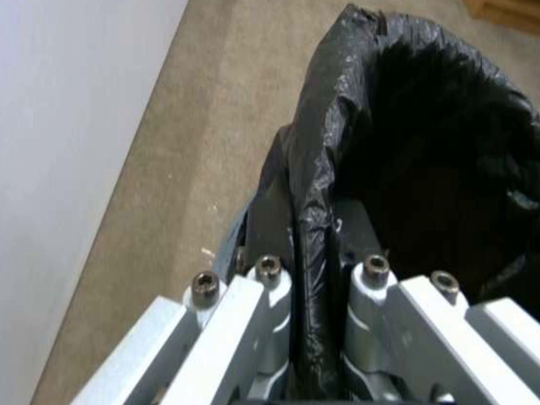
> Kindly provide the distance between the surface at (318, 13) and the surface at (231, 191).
Just about 26.7 inches.
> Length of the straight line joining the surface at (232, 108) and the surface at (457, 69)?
26.3 inches or so.
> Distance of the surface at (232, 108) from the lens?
Its depth is about 30.8 inches.
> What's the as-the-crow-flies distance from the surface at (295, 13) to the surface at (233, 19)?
Approximately 8.9 inches.
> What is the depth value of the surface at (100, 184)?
Looks like 21.5 inches.
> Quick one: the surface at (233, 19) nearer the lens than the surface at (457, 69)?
No.
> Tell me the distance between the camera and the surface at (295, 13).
The camera is 41.5 inches from the surface at (295, 13).
